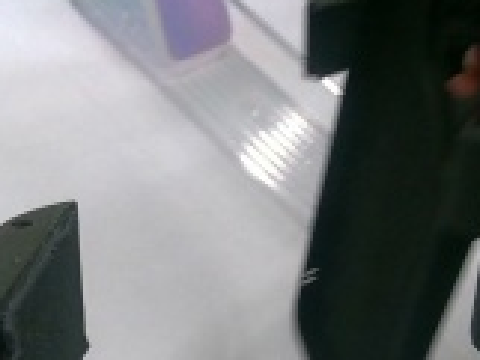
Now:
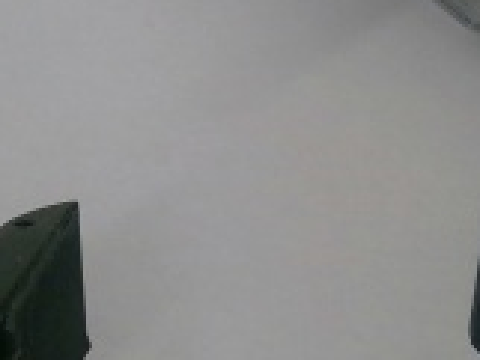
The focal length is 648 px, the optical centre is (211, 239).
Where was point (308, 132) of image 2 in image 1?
out of view
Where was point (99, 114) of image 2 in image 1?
out of view
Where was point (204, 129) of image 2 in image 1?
out of view
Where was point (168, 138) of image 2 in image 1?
out of view
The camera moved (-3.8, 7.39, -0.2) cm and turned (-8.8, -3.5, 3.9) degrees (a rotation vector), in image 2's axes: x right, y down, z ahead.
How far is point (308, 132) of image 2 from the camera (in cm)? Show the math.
Match in image 1: out of view, so can't triangulate
Depth ≈ 25.0 cm
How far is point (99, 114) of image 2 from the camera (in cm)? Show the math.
Match in image 1: out of view, so can't triangulate
Depth ≈ 21.7 cm
